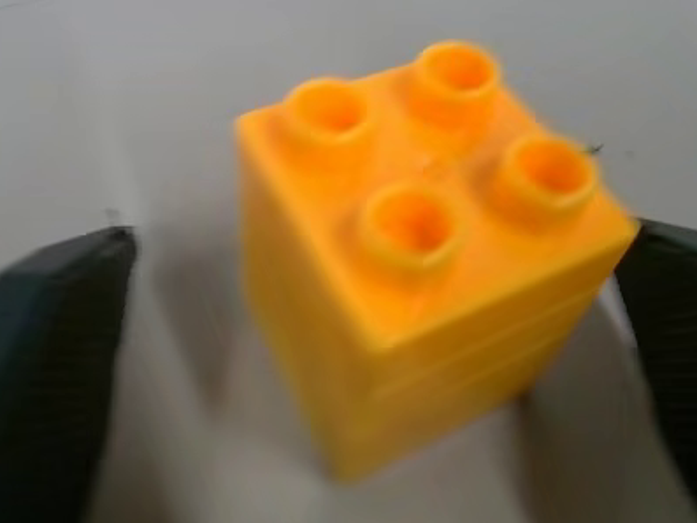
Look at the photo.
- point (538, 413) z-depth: 0.095 metres
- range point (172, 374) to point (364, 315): 0.040 metres
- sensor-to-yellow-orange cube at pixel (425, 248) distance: 0.069 metres
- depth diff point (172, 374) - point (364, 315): 0.029 metres
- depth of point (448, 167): 0.077 metres
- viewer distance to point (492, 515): 0.089 metres
